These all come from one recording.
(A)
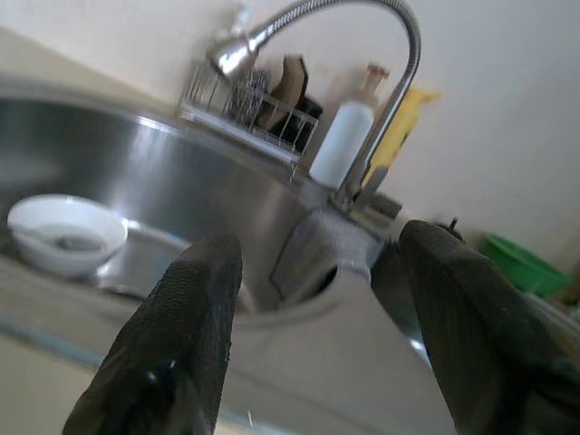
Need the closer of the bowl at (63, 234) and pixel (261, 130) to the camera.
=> The bowl at (63, 234), it seems.
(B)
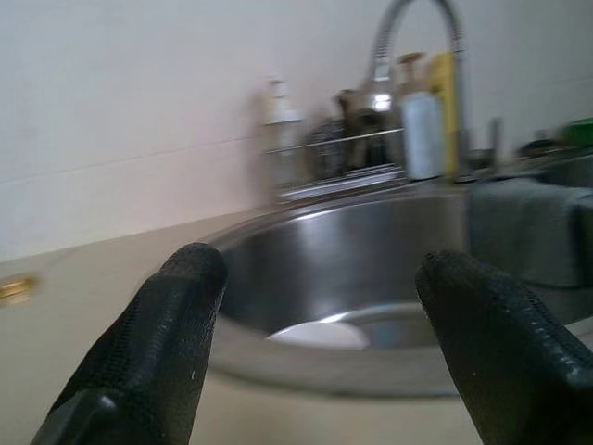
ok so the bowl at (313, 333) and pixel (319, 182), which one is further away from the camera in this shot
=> Pixel (319, 182) is further.
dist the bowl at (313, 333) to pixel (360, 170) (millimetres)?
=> Close to 243 mm.
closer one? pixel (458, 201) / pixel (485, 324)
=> Pixel (485, 324) is nearer the lens.
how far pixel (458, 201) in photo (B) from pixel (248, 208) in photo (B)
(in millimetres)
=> I'd say 307 mm.
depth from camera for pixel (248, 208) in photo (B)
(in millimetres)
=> Roughly 600 mm from the viewpoint.
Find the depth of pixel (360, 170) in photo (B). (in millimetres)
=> It's about 557 mm away.
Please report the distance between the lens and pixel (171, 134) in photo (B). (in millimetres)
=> Its depth is about 557 mm.
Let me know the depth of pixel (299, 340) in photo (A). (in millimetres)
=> That's 223 mm.
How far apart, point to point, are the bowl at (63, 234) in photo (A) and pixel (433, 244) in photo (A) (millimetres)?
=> About 478 mm, straight-line.
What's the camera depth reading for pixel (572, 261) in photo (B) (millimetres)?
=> The camera is 368 mm from pixel (572, 261) in photo (B).
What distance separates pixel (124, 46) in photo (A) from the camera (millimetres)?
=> Around 578 mm.
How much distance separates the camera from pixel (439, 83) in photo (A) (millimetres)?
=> Pixel (439, 83) in photo (A) sits about 576 mm away.
